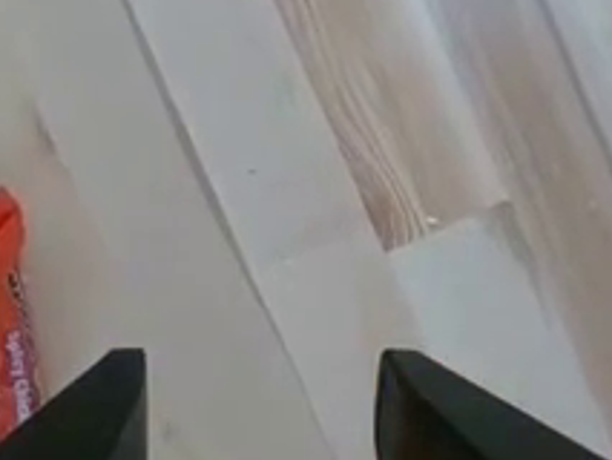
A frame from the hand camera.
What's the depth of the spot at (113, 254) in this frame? about 31.7 cm
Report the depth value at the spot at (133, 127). about 31.3 cm
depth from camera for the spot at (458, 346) about 32.3 cm
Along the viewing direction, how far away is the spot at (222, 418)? about 32.4 cm
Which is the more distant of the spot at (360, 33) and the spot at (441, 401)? the spot at (360, 33)
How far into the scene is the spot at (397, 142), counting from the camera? about 31.6 cm
